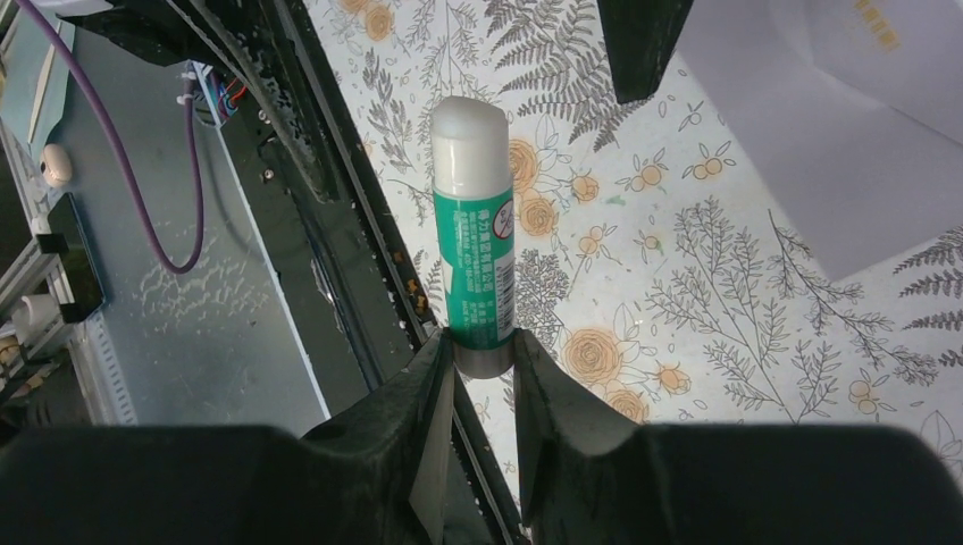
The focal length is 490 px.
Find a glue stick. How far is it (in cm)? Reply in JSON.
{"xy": [469, 124], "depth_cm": 10.4}
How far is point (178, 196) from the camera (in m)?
0.547
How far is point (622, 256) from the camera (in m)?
0.328
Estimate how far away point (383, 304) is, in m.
0.427
